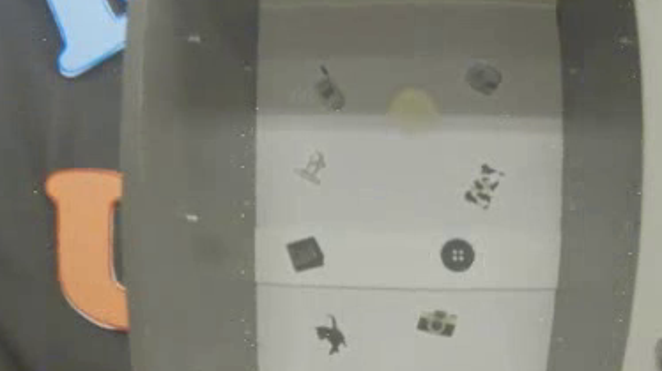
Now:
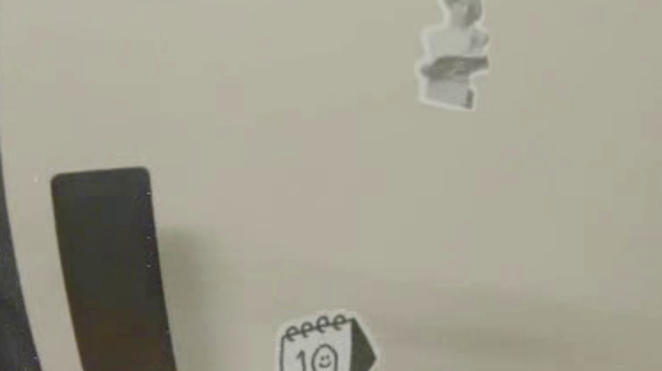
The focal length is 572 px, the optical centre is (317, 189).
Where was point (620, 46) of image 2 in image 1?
moved
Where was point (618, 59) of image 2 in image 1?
moved
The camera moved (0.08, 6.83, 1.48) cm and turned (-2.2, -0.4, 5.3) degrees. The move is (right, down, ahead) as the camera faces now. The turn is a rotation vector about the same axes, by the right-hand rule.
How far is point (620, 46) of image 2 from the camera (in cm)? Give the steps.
Same point in image 1: it moved, so can't triangulate
Depth by eye ≈ 25.7 cm
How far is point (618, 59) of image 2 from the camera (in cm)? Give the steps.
Same point in image 1: it moved, so can't triangulate
Depth by eye ≈ 25.6 cm
